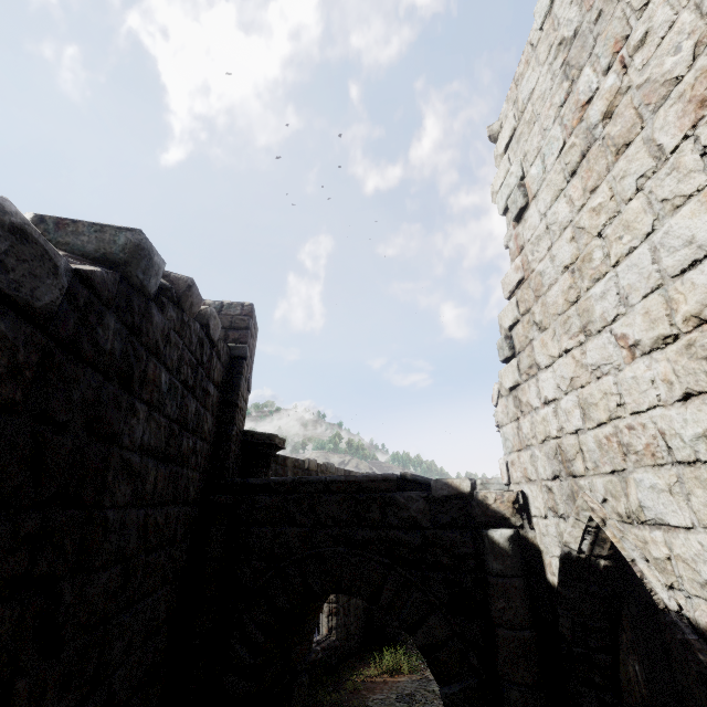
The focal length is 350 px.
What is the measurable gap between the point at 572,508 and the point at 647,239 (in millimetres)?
2716

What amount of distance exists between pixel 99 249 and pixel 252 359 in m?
5.47

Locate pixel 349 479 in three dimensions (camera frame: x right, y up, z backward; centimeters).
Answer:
(-6, -198, -554)

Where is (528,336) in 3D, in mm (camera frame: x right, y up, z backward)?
(2308, 226, -4660)

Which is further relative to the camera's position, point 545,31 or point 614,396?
point 545,31

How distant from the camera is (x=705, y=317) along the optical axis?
7.59ft

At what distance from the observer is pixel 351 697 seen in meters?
9.95

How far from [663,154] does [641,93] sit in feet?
2.06

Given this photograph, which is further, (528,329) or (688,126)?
(528,329)

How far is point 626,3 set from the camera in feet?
9.70

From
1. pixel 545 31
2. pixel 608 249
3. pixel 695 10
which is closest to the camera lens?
pixel 695 10

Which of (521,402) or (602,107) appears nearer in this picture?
(602,107)

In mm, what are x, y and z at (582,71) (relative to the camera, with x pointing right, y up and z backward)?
(2287, 2816, -3527)

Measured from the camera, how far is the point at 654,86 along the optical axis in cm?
269

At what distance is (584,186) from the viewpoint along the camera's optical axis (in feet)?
11.5

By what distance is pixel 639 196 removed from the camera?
9.33 ft

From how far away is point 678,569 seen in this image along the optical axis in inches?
99.0

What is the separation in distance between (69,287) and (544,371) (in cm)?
465

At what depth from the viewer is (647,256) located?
276 cm

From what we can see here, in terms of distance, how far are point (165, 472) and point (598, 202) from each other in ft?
17.8

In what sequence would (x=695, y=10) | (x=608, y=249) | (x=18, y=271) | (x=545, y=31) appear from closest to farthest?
(x=18, y=271)
(x=695, y=10)
(x=608, y=249)
(x=545, y=31)

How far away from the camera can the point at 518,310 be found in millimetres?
4906

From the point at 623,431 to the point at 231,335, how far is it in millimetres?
6608
